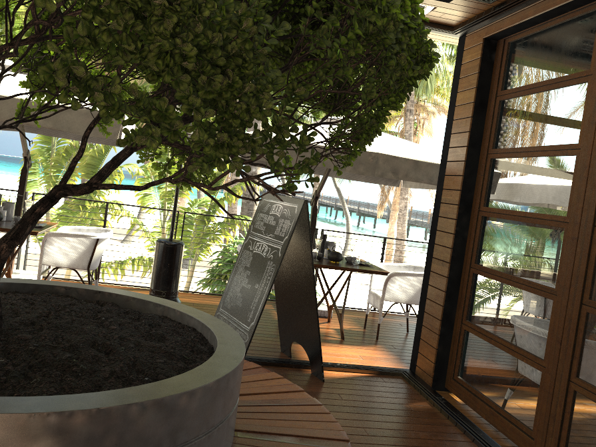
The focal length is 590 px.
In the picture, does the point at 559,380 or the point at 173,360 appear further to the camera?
the point at 559,380

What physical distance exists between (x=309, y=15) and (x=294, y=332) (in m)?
3.99

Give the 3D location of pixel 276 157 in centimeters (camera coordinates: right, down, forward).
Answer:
(-18, -56, 504)

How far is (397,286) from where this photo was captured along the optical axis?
6.25m

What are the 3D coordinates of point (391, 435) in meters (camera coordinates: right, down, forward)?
(0.59, 1.34, 3.79)

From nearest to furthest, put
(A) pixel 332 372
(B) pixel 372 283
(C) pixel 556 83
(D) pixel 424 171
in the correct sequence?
(C) pixel 556 83 → (A) pixel 332 372 → (D) pixel 424 171 → (B) pixel 372 283

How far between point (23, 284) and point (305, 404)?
1.43 metres

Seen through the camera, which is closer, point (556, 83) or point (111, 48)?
point (111, 48)

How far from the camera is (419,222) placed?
2335 inches

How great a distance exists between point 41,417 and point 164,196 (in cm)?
1169

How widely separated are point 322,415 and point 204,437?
843mm

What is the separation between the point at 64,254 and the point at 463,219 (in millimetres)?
3626

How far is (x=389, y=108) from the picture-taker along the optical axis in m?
1.80

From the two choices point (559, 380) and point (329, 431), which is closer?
point (329, 431)

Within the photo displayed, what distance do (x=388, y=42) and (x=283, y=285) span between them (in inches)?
147

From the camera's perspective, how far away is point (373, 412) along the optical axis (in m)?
4.15

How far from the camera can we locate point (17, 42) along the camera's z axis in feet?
4.04

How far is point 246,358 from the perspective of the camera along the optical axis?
4861 millimetres

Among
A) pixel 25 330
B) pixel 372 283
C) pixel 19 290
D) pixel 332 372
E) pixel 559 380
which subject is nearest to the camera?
pixel 25 330

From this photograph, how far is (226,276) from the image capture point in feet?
40.1

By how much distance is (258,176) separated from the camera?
181 centimetres

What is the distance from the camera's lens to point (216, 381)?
1.84 metres

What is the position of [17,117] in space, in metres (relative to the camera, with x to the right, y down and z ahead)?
(-1.42, -0.54, 2.96)
